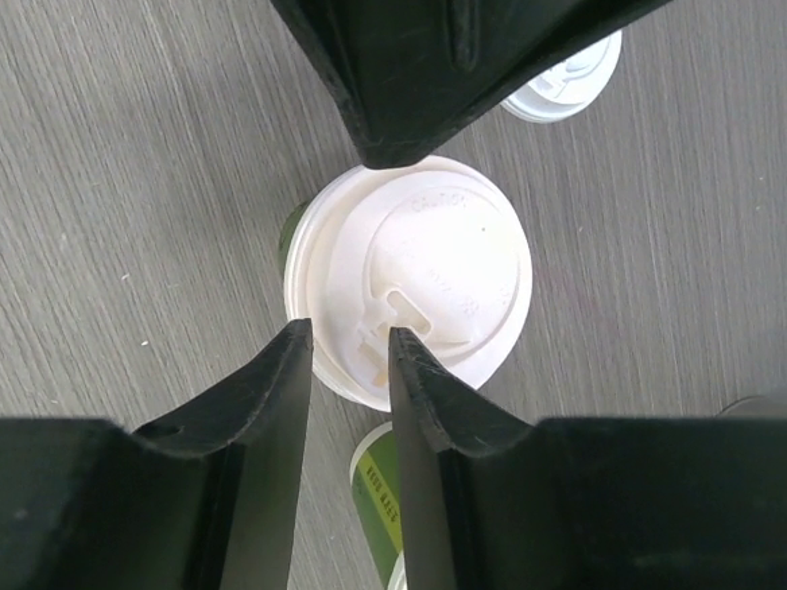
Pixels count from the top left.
(1) Before grasping the white lid near <569, 86>, should you move the gripper right? True or false?
Solution: True
(2) Before grasping the green cup near <375, 482>, should you move the gripper right? True or false?
Solution: True
(3) After a 40 centimetres push forward along its pointing axis, is the end effector still shy of the white lid near <569, 86>? True or false?
Solution: False
